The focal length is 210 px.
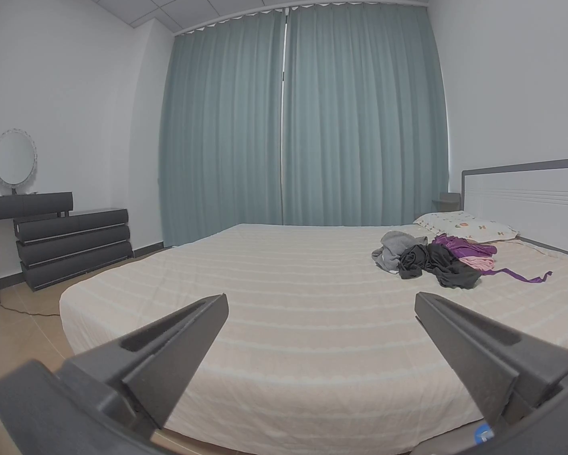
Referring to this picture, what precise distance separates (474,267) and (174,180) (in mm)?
2810

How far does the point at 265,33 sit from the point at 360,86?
129.0 centimetres

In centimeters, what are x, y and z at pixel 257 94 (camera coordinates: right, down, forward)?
(-32.8, -136.9, 192.7)

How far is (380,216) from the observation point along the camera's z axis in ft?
6.086

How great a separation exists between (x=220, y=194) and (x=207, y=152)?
499 millimetres

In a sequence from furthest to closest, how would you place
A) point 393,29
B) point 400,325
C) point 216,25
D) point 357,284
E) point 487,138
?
point 216,25 → point 393,29 → point 487,138 → point 357,284 → point 400,325

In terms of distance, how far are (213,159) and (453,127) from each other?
2.501m

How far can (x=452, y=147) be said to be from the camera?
57.34 inches

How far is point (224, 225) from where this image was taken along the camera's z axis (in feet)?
7.548

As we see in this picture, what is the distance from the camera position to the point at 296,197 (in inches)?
79.69

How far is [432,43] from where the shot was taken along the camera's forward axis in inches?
51.18

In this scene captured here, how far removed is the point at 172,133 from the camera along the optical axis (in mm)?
2288

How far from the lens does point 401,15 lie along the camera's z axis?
1310 mm

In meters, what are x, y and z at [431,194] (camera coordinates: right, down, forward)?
(1.440, -0.289, 1.699)

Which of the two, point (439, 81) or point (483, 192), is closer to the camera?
point (483, 192)

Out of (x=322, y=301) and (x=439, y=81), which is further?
(x=439, y=81)

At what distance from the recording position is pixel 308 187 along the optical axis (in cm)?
197.8

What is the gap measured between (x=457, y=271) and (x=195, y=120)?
2.702 m

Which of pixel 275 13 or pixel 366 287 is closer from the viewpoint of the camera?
pixel 366 287

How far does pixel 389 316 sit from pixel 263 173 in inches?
72.11

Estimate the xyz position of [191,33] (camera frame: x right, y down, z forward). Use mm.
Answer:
(-1410, -2524, 2006)

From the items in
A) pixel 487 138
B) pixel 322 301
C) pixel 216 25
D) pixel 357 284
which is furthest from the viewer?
pixel 216 25

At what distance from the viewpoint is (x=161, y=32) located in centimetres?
183.6
